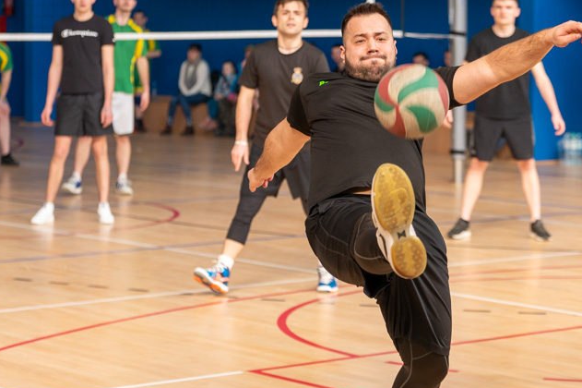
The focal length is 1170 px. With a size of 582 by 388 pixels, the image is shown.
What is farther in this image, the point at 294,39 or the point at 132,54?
the point at 132,54

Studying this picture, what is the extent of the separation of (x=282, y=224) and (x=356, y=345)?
4.27 metres

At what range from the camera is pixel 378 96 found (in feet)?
12.0

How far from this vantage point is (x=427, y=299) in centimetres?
366

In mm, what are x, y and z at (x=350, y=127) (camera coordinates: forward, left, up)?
(3940, -199, 223)

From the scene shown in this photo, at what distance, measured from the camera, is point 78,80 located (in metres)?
9.79

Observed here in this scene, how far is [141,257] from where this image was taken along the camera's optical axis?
835cm

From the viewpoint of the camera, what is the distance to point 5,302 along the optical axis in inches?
267

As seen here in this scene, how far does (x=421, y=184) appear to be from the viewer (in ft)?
12.7

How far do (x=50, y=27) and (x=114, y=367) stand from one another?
19128 millimetres

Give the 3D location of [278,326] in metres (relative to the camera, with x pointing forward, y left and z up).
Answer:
(6.22, 0.07, -0.71)

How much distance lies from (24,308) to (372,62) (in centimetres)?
335

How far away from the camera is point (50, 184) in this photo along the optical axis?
976 centimetres

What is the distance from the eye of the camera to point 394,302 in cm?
369

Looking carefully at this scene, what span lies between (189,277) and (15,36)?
14.9ft

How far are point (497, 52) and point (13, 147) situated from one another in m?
15.2

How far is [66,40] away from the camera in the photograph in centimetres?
983

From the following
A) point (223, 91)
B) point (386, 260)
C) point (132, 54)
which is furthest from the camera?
point (223, 91)

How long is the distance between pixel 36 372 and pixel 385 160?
215cm

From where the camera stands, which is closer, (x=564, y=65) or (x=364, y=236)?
(x=364, y=236)

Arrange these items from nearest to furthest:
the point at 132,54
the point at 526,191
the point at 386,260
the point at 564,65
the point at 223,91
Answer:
the point at 386,260, the point at 526,191, the point at 132,54, the point at 564,65, the point at 223,91

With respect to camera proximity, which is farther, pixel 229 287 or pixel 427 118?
pixel 229 287

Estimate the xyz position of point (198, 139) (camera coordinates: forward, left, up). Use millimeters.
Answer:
(20158, 1596, 934)
